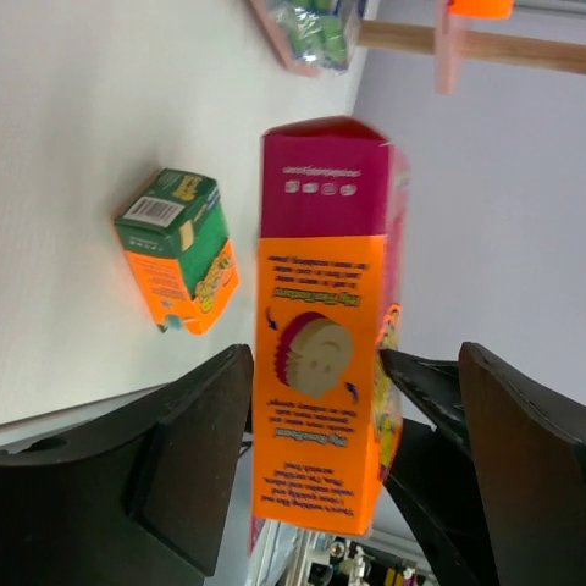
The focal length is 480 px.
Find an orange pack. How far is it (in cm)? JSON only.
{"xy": [326, 408], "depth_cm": 15.3}
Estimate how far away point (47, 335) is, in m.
0.30
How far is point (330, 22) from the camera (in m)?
0.41
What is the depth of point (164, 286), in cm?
37.0
